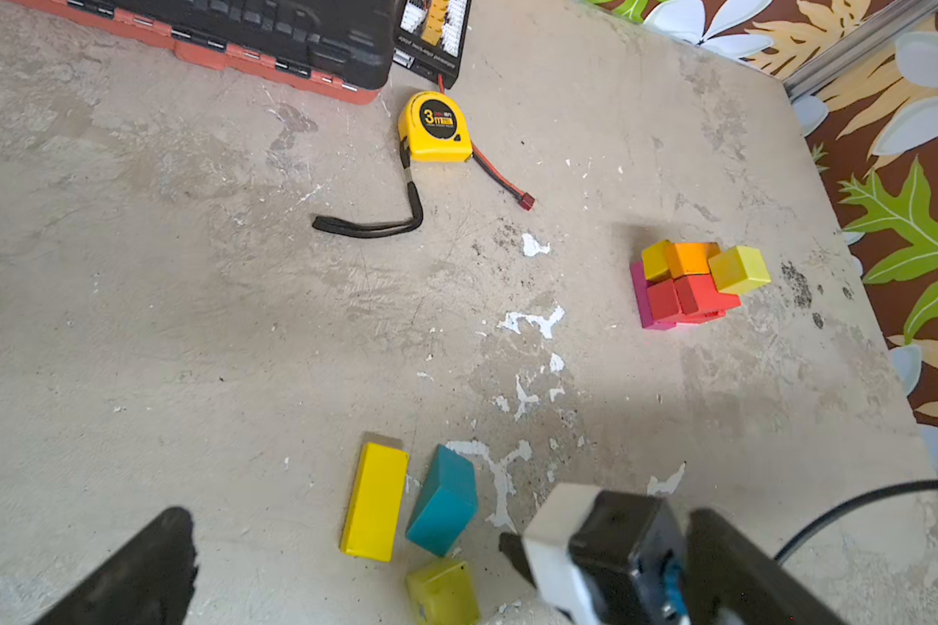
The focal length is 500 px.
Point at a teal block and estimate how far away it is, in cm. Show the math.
Position in the image: (443, 511)
Edge pixels: (420, 492), (474, 514)
Size in pixels = sqrt((474 - 420)^2 + (514 - 492)^2) = 58 px
Physical size: about 3.6 cm
Depth = focal length * physical size / size in pixels = 500 * 3.6 / 58 = 31.0 cm
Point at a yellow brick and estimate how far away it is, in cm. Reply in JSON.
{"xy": [375, 505], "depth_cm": 29.7}
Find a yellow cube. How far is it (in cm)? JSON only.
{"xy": [738, 269], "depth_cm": 41.7}
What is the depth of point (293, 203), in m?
0.359
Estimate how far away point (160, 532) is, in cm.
8.4
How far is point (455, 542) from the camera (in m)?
0.324
